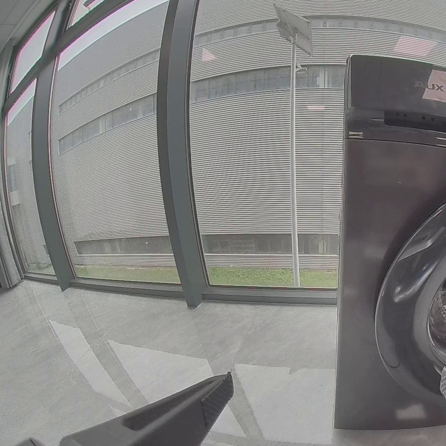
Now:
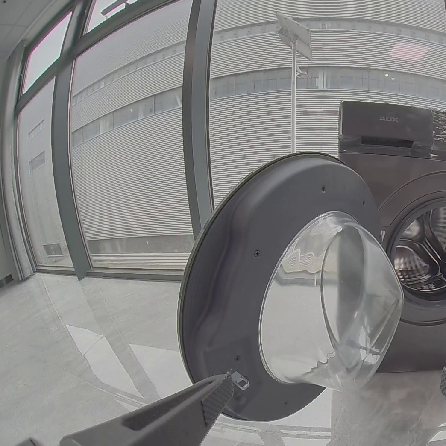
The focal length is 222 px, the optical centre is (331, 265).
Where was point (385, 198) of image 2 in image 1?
[421, 216]
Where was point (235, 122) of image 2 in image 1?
[219, 114]
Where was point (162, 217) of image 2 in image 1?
[141, 225]
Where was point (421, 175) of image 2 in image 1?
out of view
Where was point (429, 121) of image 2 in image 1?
out of view
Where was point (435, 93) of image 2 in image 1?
out of view
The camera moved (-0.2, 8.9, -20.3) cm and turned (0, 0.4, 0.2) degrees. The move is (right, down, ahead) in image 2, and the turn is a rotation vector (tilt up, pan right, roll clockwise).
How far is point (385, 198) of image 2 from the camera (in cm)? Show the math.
Match in image 1: (421, 216)
Lens distortion: too large to triangulate
Depth ≈ 51.1 cm
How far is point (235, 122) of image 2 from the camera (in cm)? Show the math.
Match in image 1: (219, 114)
Lens distortion: too large to triangulate
Depth ≈ 107.0 cm
